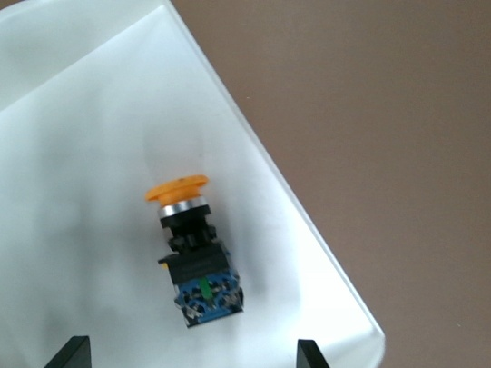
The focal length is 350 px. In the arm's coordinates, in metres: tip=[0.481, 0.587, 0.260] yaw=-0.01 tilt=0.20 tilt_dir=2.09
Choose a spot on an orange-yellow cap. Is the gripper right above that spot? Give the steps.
Orange-yellow cap: at (184, 188)
Going straight down, the gripper lands at: (211, 319)
Offset right in the picture: about -0.011 m
Offset up in the picture: about 0.079 m
Picture right, in the arm's axes = (cos(yaw), sin(yaw)) = (cos(-0.01), sin(-0.01)) = (1.000, -0.010)
Picture up, in the arm's axes = (-sin(yaw), cos(yaw)) = (0.010, 1.000)
Move = offset right * picture right + offset up * picture up = -0.011 * (1.000, -0.010) + 0.079 * (0.010, 1.000) = (-0.010, 0.079) m
Goal = tip + move = (0.481, 0.587) + (-0.010, 0.079) = (0.471, 0.666) m
Distance to move = sqrt((-0.010)^2 + 0.079^2) = 0.080 m
Lined up (within 0.02 m)? 0.080 >= 0.02, so no
